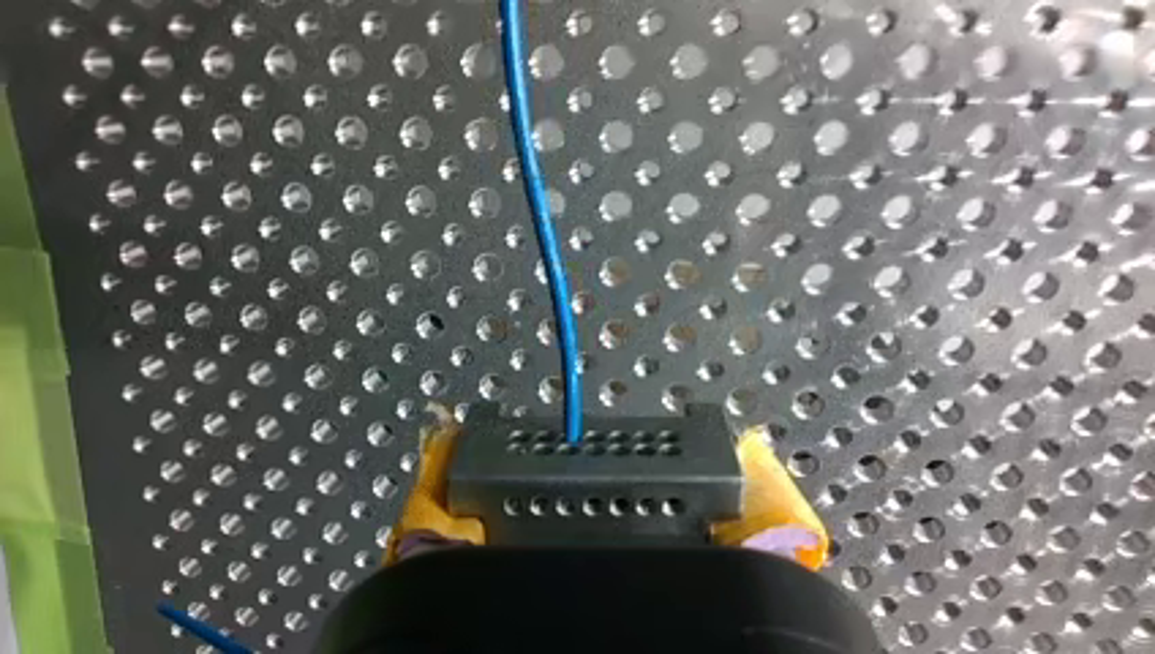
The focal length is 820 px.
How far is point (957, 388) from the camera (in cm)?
24.6
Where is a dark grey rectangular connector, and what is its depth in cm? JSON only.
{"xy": [636, 486], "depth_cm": 12.3}
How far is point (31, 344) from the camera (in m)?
0.289
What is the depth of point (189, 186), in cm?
26.1
